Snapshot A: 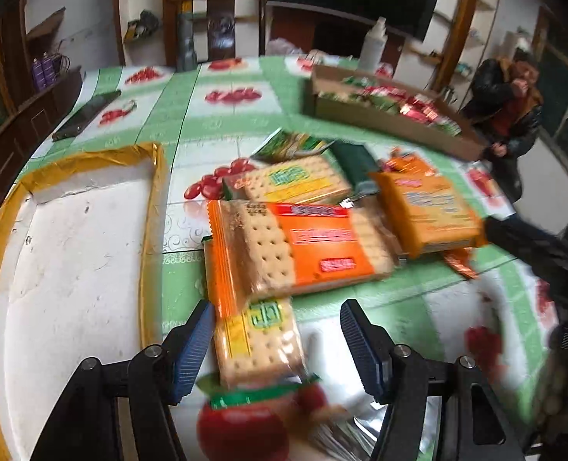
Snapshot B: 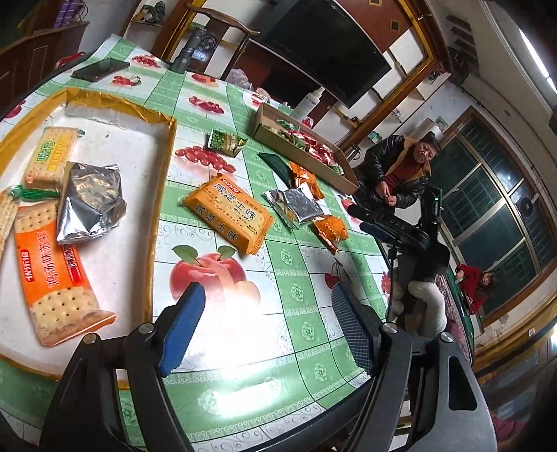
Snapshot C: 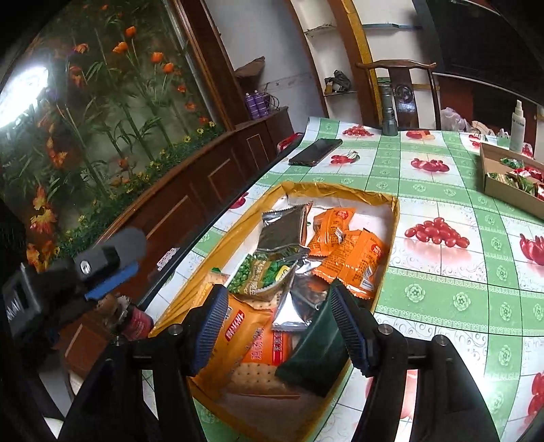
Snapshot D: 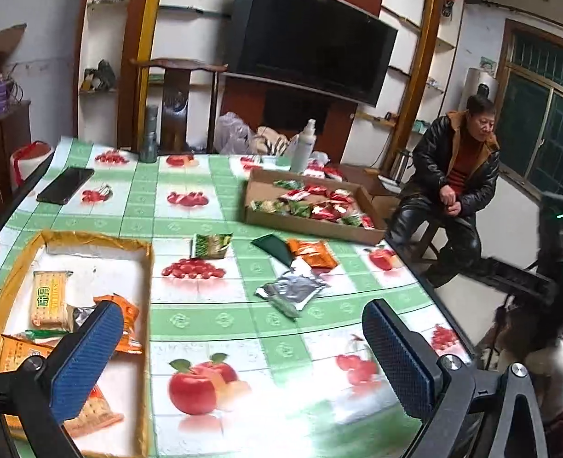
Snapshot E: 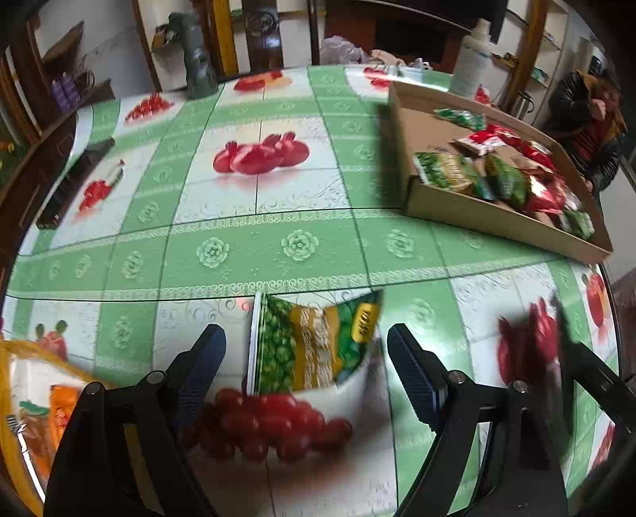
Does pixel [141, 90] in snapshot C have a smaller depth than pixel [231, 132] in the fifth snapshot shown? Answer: No
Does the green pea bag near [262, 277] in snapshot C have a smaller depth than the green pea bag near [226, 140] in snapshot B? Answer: Yes
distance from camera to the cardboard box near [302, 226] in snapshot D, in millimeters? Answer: Around 557 millimetres
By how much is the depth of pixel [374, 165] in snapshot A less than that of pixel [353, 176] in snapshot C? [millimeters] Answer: 128 millimetres
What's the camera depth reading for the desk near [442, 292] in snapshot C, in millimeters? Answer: Around 162 millimetres
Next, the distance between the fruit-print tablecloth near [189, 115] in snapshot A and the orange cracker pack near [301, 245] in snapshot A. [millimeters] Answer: Around 259 millimetres
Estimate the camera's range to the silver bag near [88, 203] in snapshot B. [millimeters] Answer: Around 121 millimetres
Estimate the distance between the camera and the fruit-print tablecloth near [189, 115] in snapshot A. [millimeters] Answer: Around 278 millimetres
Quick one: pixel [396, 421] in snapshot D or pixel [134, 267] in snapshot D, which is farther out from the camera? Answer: Pixel [134, 267] in snapshot D
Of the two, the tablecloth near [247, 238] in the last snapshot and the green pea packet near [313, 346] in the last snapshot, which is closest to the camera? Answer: The green pea packet
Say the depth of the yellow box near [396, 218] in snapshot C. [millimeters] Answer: Around 210 millimetres
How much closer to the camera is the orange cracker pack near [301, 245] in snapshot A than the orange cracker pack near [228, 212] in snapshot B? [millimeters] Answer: 100 millimetres
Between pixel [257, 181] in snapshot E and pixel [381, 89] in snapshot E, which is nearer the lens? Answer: Pixel [257, 181] in snapshot E
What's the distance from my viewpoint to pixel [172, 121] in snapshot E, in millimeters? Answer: Around 257 millimetres
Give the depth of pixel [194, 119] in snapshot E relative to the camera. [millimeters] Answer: Around 253 millimetres
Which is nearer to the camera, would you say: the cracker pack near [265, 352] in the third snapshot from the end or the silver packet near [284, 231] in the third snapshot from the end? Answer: The cracker pack
